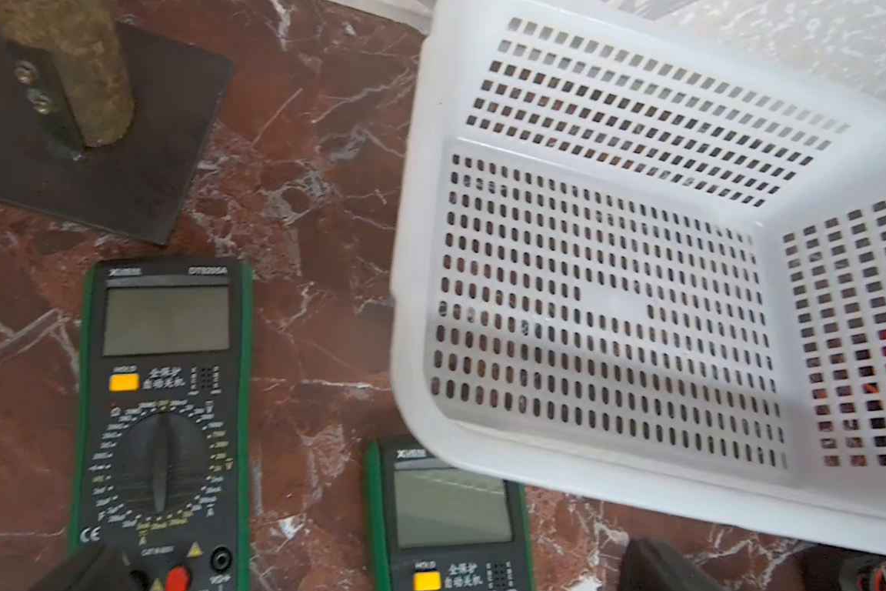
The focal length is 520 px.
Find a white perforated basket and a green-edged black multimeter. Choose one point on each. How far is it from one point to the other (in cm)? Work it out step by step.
White perforated basket: at (700, 316), depth ≈ 37.3 cm
Green-edged black multimeter: at (167, 312), depth ≈ 27.8 cm
Gap in the image plane ≈ 34.7 cm
Depth gap = 37.3 − 27.8 = 9.5 cm
Total distance = √(gap in the image plane² + depth gap²) = √(34.7² + 9.5²) = 36.0 cm
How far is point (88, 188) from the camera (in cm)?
31.5
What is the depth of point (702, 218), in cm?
41.1
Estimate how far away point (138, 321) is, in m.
0.273
